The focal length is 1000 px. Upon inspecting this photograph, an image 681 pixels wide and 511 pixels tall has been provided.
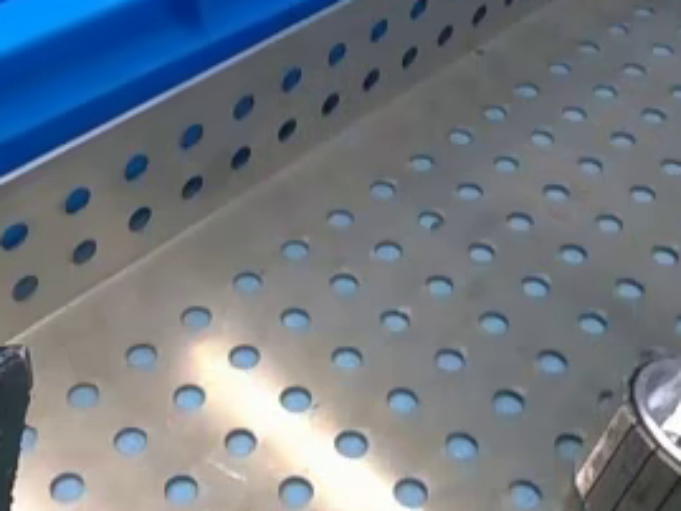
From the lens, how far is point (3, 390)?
3.52 inches

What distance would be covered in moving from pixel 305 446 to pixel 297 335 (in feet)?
0.097

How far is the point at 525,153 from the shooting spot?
0.273 metres

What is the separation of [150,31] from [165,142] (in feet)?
0.090

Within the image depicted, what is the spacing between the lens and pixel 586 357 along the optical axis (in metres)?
0.226

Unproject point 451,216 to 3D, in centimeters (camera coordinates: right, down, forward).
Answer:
(2.8, -1.0, 25.4)

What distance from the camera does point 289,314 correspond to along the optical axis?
0.229 m

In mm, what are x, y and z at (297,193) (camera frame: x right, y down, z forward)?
(-11, -16, 254)

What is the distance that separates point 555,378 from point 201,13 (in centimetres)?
11.4

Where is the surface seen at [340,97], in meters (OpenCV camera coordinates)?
(0.000, -0.041, 0.261)

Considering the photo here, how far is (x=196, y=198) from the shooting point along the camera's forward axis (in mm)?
237

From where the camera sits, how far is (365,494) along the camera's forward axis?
19.6 cm

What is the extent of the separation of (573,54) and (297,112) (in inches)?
3.97

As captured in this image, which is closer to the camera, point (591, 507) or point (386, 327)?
point (591, 507)

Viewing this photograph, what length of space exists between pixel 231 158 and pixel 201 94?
25mm

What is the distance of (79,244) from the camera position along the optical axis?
0.218m

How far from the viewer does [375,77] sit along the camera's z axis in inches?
10.62

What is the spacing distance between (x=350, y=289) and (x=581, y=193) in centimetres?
7.0

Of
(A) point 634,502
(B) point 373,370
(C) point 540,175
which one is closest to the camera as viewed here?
(A) point 634,502

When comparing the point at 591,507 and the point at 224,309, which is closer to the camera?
the point at 591,507

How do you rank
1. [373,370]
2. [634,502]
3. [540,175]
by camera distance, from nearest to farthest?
[634,502], [373,370], [540,175]

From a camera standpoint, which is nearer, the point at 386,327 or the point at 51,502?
the point at 51,502

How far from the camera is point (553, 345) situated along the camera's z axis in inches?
8.97
